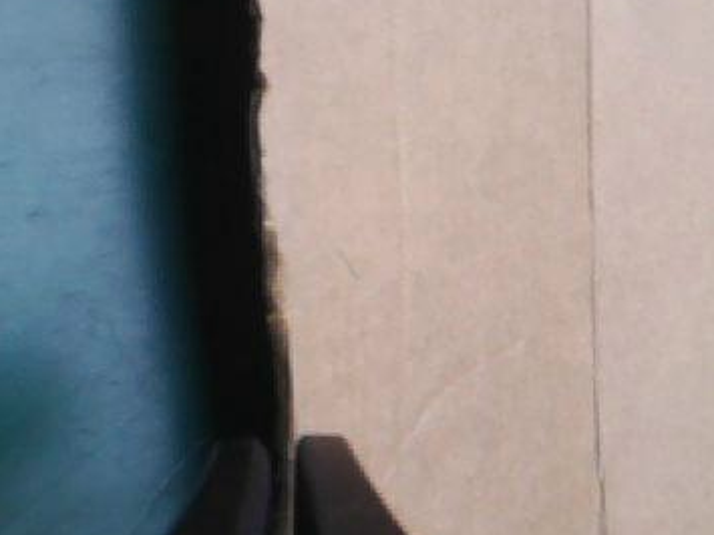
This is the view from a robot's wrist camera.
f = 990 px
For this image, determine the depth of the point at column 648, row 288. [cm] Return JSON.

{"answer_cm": 24.9}

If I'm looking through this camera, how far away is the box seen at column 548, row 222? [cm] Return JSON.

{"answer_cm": 22.5}

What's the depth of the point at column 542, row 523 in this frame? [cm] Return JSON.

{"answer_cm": 22.7}

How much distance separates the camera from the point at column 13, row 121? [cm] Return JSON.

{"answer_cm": 15.2}

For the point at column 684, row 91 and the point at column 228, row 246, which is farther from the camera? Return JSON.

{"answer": "point at column 684, row 91"}

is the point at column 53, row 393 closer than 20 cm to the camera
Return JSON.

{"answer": true}

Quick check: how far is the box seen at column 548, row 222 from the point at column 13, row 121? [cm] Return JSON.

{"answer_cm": 12.1}

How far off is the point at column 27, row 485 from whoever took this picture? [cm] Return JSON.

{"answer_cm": 15.5}

